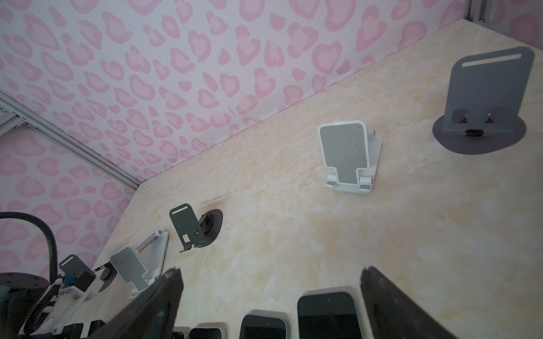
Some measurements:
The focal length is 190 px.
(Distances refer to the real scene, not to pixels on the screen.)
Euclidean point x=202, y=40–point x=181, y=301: 0.542m
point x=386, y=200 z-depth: 0.265m
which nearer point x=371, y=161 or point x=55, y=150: point x=371, y=161
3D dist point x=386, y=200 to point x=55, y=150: 1.019m
